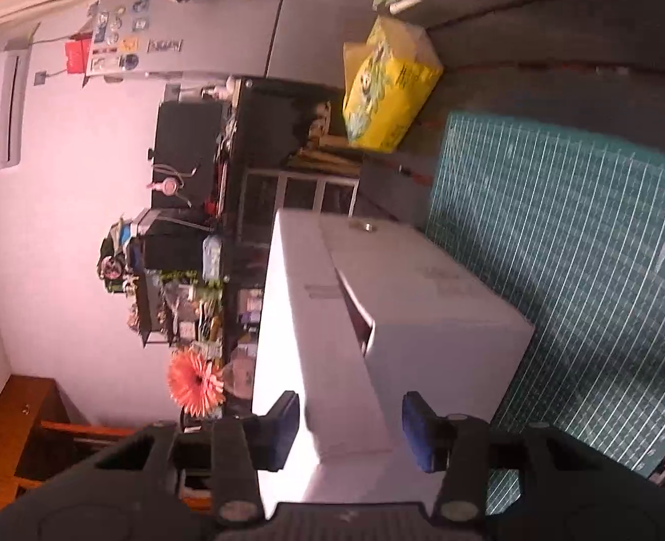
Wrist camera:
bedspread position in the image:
No bedspread in view
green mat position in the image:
(605, 268)
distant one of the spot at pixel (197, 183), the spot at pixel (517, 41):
The spot at pixel (197, 183)
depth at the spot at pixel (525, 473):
6 centimetres
